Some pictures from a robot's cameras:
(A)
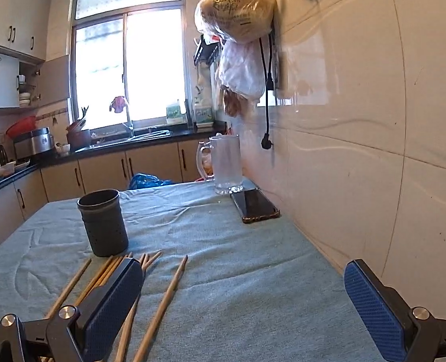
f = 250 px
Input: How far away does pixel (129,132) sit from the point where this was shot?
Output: Roughly 1.885 metres from the viewpoint.
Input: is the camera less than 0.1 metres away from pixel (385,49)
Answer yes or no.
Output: no
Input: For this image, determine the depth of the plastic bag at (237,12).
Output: The plastic bag at (237,12) sits about 0.595 metres away.
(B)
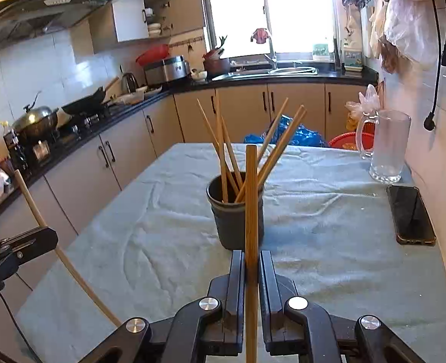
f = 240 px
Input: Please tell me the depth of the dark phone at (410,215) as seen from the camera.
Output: The depth is 0.320 metres.
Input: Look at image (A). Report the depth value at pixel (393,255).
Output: Estimated at 0.329 metres.
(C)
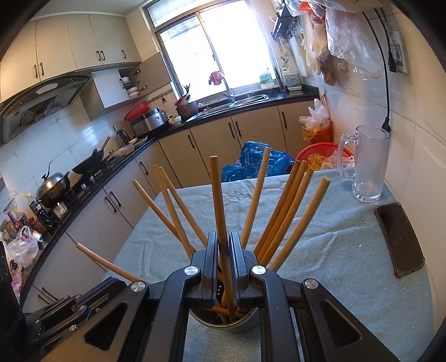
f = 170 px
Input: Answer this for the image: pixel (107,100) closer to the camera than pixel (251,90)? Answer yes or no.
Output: yes
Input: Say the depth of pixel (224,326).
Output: 0.123 metres or so.
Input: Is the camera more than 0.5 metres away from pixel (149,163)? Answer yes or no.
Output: yes
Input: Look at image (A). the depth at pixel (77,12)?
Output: Around 1.685 metres.
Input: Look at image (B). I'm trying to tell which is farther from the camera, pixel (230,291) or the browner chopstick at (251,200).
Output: The farther one is the browner chopstick at (251,200).
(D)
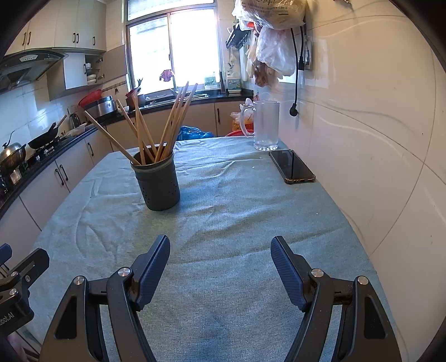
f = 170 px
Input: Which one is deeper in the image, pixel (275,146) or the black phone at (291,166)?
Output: It's pixel (275,146).
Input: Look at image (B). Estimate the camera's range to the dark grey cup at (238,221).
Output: It's roughly 0.315 metres from the lens.
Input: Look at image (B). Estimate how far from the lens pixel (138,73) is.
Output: Somewhere near 1.932 metres.
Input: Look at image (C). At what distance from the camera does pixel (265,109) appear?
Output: Close to 1.123 metres.
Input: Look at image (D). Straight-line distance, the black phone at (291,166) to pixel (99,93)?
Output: I'd say 2.190 metres.
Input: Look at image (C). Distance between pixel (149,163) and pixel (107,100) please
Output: I'd say 0.762 metres.
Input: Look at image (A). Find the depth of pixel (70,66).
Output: Somewhere near 1.782 metres.
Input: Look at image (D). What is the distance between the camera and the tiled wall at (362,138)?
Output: Looks like 0.299 metres.
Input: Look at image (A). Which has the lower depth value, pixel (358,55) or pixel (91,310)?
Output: Pixel (91,310), by the look of it.
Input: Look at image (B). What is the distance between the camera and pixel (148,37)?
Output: It's 1.658 metres away.
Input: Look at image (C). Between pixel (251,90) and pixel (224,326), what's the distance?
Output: Approximately 1.885 metres.
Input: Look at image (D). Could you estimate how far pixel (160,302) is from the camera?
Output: Maybe 0.169 metres.
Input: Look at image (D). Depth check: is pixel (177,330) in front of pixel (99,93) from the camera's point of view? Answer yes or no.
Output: yes
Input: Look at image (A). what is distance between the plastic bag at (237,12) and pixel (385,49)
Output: roughly 0.476 metres
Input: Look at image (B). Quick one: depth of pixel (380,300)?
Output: It's 0.224 metres away.
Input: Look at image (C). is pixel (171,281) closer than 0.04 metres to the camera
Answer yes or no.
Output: no
